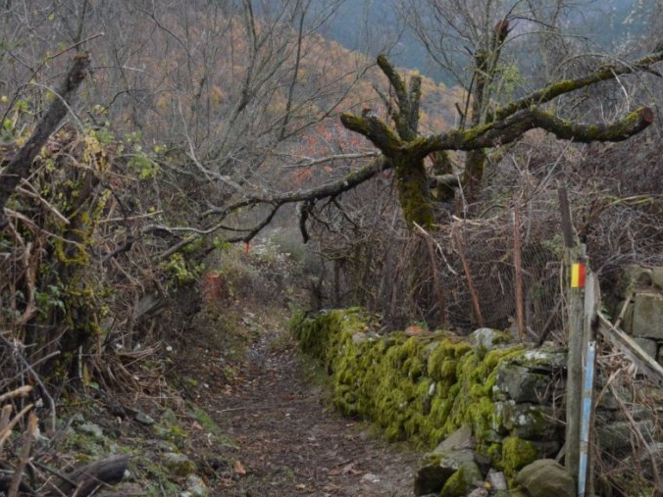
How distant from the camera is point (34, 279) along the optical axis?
7.14m

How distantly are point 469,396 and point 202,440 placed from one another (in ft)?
9.39

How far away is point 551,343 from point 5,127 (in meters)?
4.65

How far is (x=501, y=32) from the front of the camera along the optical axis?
1575cm

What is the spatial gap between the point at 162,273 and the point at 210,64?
9.48 meters

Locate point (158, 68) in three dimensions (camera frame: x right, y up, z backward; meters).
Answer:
(-3.86, 4.09, -21.48)

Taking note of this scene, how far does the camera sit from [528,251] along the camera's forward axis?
10.1 metres

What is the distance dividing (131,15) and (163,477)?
15.9 meters

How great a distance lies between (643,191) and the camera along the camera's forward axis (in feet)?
35.7

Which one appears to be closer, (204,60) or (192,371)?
(192,371)

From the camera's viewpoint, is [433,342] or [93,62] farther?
[93,62]

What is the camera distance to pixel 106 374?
9143 millimetres

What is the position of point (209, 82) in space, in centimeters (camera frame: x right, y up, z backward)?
(-259, 358, -2036)

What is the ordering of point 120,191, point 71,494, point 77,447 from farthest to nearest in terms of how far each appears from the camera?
point 120,191 → point 77,447 → point 71,494

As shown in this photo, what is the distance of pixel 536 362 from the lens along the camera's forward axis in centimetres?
762

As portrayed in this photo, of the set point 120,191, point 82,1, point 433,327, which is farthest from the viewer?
point 82,1

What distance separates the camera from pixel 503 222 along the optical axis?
33.8 feet

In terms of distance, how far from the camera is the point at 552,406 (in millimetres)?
7528

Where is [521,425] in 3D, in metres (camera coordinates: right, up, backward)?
(1.56, -1.46, -7.51)

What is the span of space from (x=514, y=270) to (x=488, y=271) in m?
1.05

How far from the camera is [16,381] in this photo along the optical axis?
22.1 ft

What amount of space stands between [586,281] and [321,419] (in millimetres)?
6063
